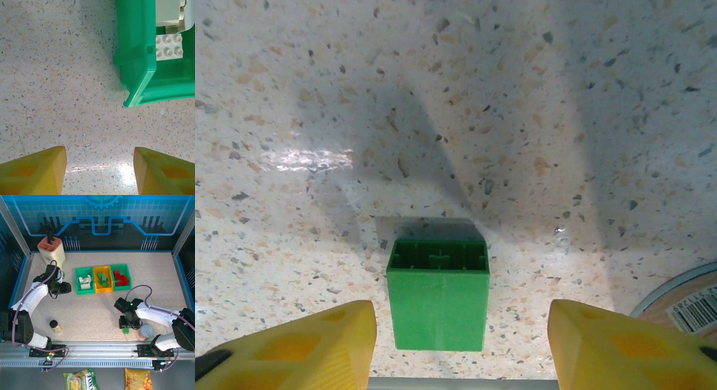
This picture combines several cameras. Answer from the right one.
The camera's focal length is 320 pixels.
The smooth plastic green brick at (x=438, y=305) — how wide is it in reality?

3.1 cm

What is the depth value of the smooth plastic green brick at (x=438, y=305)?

10.1 cm

